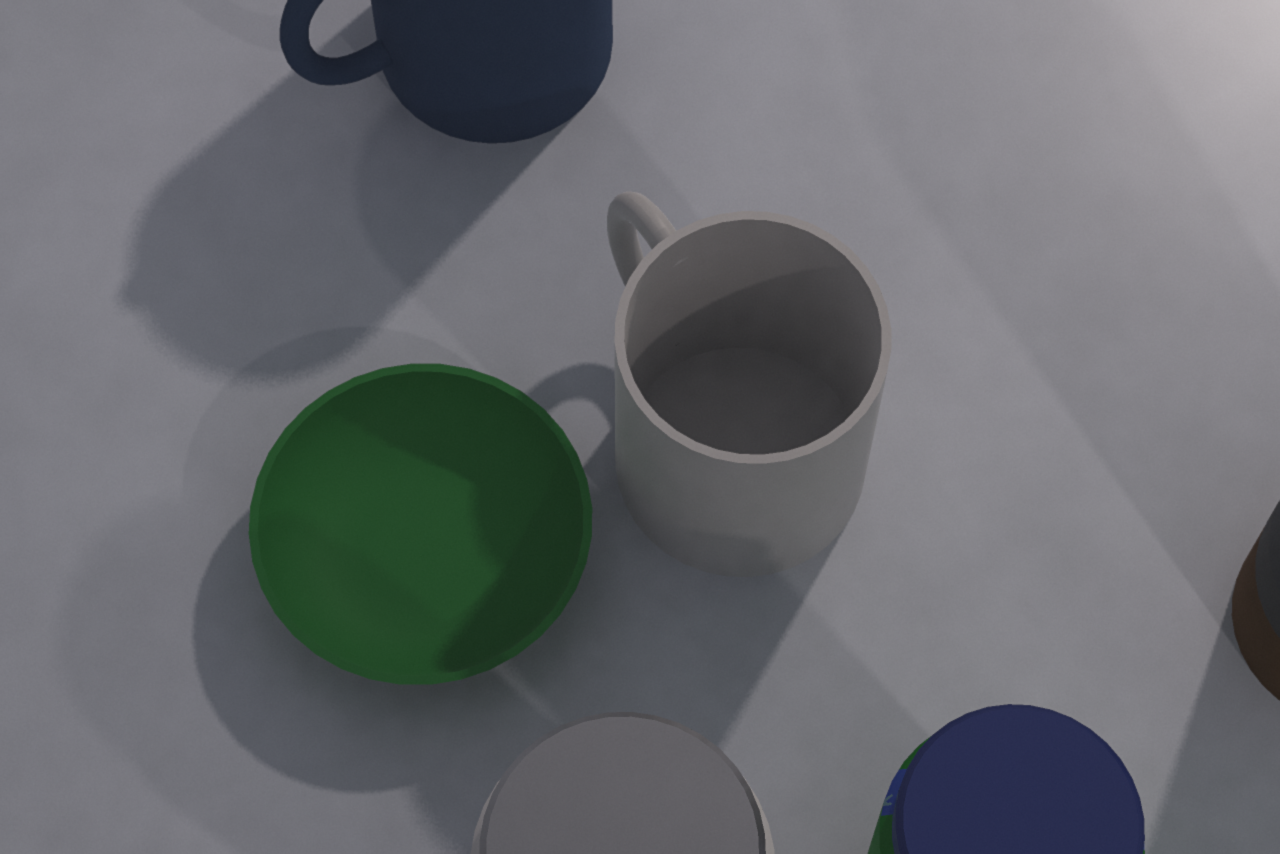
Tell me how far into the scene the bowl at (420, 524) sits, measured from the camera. 0.986 m
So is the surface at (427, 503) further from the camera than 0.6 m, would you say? Yes
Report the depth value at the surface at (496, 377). 1.011 m
